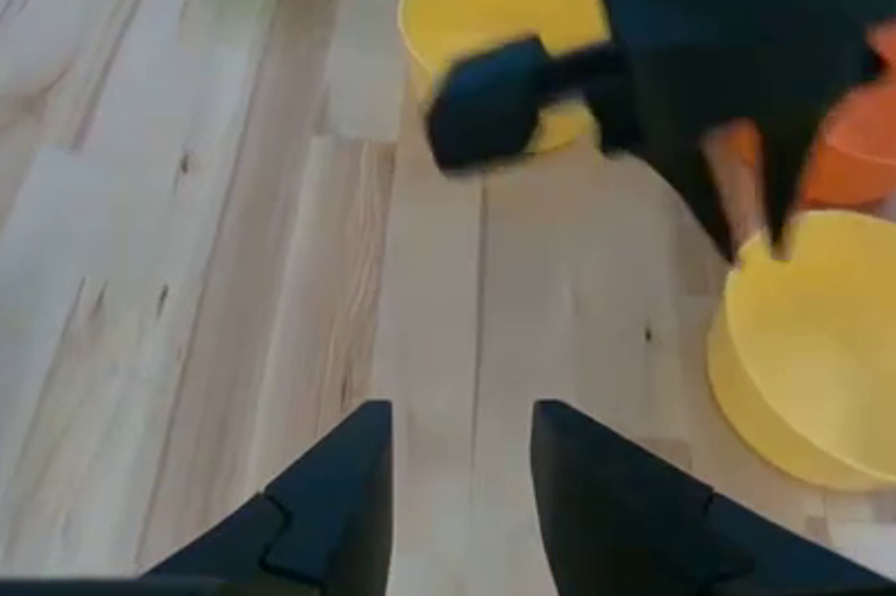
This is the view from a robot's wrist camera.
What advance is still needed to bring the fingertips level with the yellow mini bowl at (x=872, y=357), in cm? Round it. approximately 20 cm
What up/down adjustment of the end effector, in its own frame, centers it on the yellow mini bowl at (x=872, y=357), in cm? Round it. down 7 cm
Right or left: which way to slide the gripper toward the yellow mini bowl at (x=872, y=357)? right
